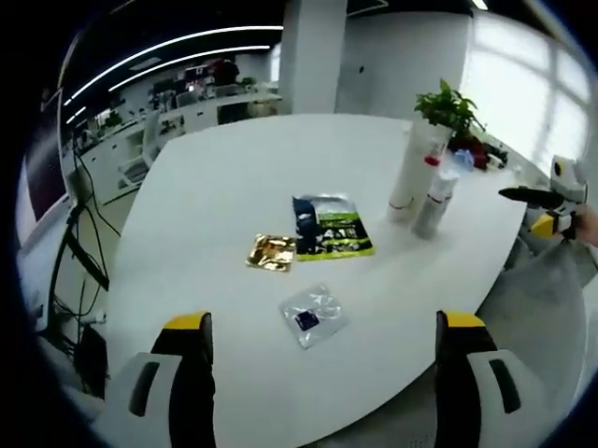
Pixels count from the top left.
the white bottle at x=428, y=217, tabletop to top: 12.1 cm.
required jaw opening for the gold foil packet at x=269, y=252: 6.3 cm.
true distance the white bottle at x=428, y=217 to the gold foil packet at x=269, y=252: 26.1 cm.
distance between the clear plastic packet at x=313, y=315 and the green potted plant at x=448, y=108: 112.5 cm.
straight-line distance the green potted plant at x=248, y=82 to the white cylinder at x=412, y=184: 566.8 cm.
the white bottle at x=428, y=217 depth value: 29.5 cm.
